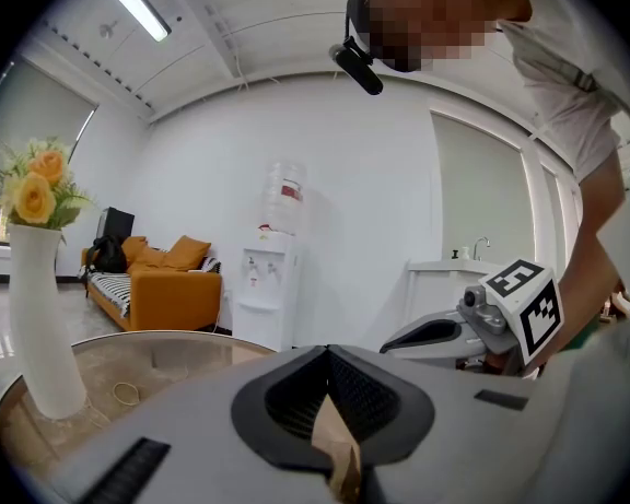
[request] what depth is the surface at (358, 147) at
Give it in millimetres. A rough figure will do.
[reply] Around 1210 mm.
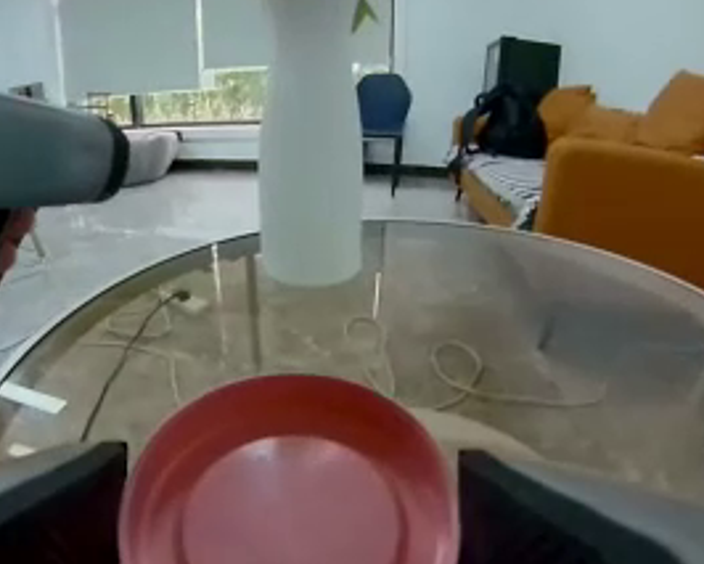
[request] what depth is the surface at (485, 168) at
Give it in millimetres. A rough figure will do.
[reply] Around 1644 mm.
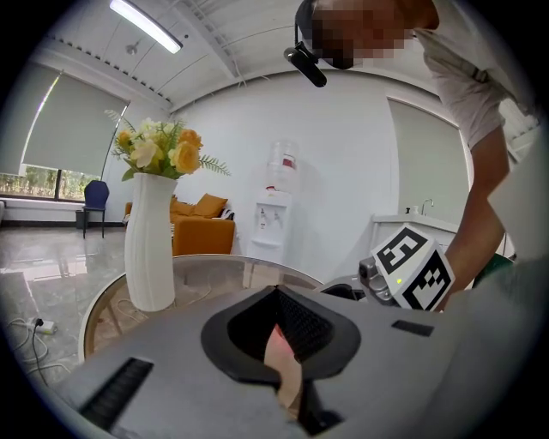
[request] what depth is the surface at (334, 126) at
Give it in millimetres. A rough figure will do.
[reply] Around 1156 mm.
